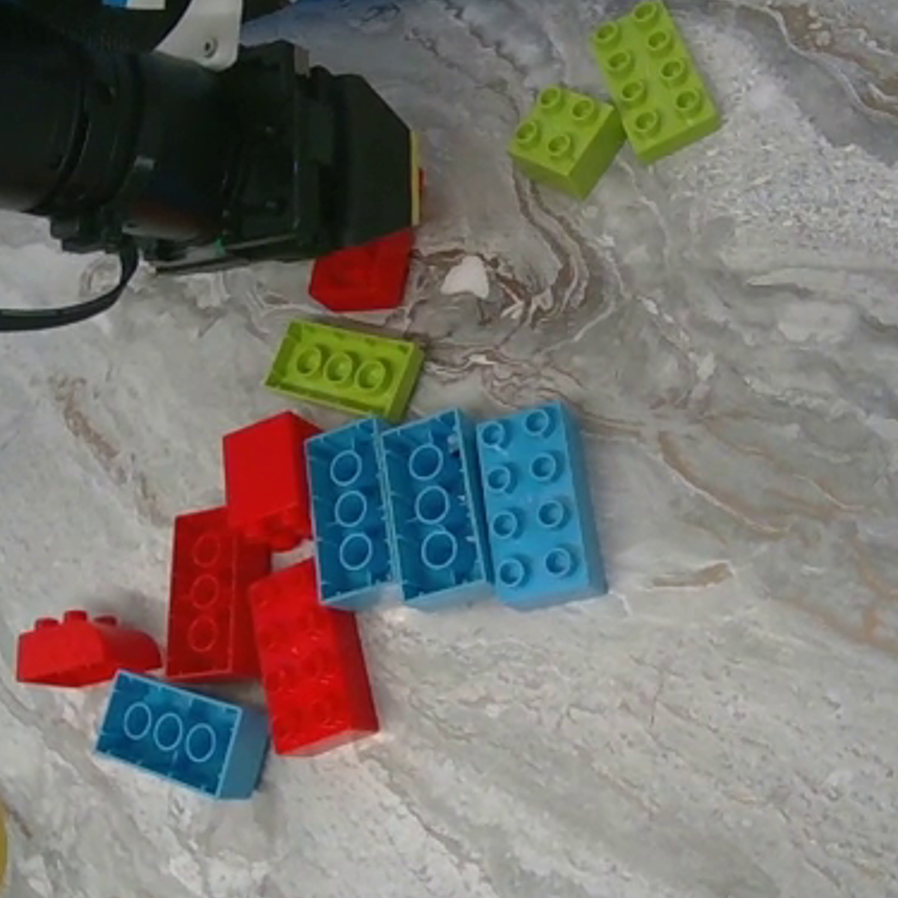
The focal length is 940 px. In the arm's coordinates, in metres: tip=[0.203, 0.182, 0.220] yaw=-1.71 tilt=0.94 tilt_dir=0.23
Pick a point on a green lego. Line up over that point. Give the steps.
Green lego: at (666, 108)
Spot straight below the gripper: (788, 819)
Error right in the picture ≈ -0.003 m
Error up in the picture ≈ 0.243 m
Picture right, in the arm's axes = (cos(yaw), sin(yaw)) = (cos(-1.71), sin(-1.71)) = (-0.139, -0.990)
Picture up, in the arm's axes = (-sin(yaw), cos(yaw)) = (0.990, -0.139)
Move = error right × picture right + error up × picture up = -0.003 × (-0.139, -0.990) + 0.243 × (0.990, -0.139) = (0.241, -0.031) m
New position = tip + move = (0.203, 0.182) + (0.241, -0.031) = (0.444, 0.151) m
Distance to move = √(0.241² + (-0.031)²) = 0.243 m
Lined up before the move (within 0.02 m)? 0.243 ≥ 0.02, so no
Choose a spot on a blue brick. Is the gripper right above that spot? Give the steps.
Blue brick: at (202, 743)
Spot straight below the gripper: (788, 819)
Error right in the picture ≈ -0.195 m
Error up in the picture ≈ 0.030 m
Picture right, in the arm's axes = (cos(yaw), sin(yaw)) = (cos(-1.71), sin(-1.71)) = (-0.139, -0.990)
Picture up, in the arm's axes = (-sin(yaw), cos(yaw)) = (0.990, -0.139)
Move = error right × picture right + error up × picture up = -0.195 × (-0.139, -0.990) + 0.030 × (0.990, -0.139) = (0.057, 0.189) m
New position = tip + move = (0.203, 0.182) + (0.057, 0.189) = (0.260, 0.371) m
Distance to move = √(0.057² + 0.189²) = 0.197 m
Lined up (within 0.02 m)? 0.197 ≥ 0.02, so no
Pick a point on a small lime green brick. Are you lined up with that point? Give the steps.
Small lime green brick: at (358, 372)
Spot straight below the gripper: (788, 819)
Error right in the picture ≈ -0.132 m
Error up in the picture ≈ 0.165 m
Picture right, in the arm's axes = (cos(yaw), sin(yaw)) = (cos(-1.71), sin(-1.71)) = (-0.139, -0.990)
Picture up, in the arm's axes = (-sin(yaw), cos(yaw)) = (0.990, -0.139)
Move = error right × picture right + error up × picture up = -0.132 × (-0.139, -0.990) + 0.165 × (0.990, -0.139) = (0.182, 0.108) m
New position = tip + move = (0.203, 0.182) + (0.182, 0.108) = (0.385, 0.290) m
Distance to move = √(0.182² + 0.108²) = 0.212 m
Lined up (within 0.02 m)? 0.212 ≥ 0.02, so no
